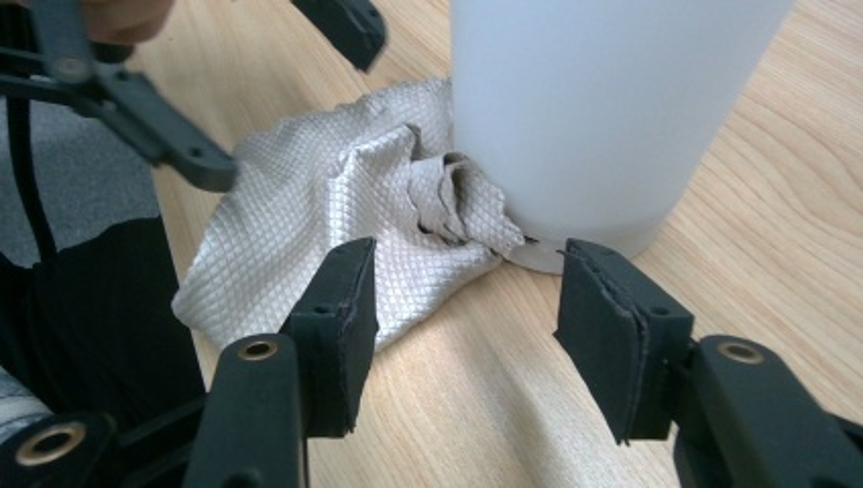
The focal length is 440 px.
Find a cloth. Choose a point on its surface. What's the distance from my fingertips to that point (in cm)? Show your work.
Where the fingertips would meet: at (465, 277), depth ≈ 11.2 cm
Cloth: at (347, 214), depth ≈ 15.2 cm
Ahead = object depth − fingertip depth = 15.2 − 11.2 = 4.0 cm
Right of the fingertips ≈ -3.8 cm
Down from the fingertips ≈ -1.9 cm
Distance = √(ahead² + right² + down²) = √(4.0² + (-3.8)² + (-1.9)²) = 5.8 cm
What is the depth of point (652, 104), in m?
0.101
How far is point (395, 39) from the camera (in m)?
0.260
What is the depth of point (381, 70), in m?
0.245
